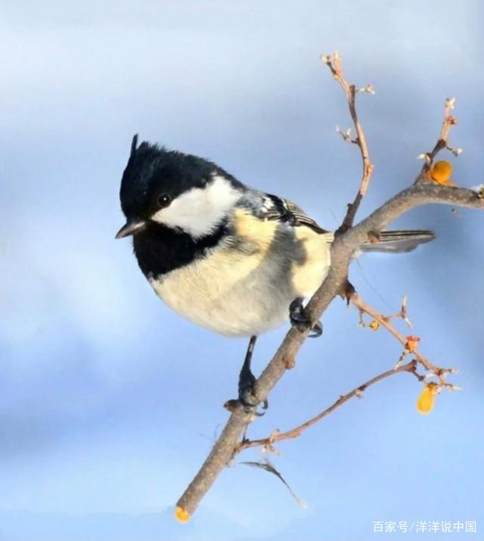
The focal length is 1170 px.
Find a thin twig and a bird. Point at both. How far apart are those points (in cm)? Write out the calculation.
Thin twig: at (324, 413), depth ≈ 27.7 cm
Bird: at (227, 248), depth ≈ 33.8 cm
Gap across the image ≈ 4.7 cm
Depth gap = 33.8 - 27.7 = 6.1 cm
Total distance = √(gap across the image² + depth gap²) = √(4.7² + 6.1²) = 7.7 cm
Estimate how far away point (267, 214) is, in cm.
35.5
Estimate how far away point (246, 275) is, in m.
0.343
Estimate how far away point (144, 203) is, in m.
0.320
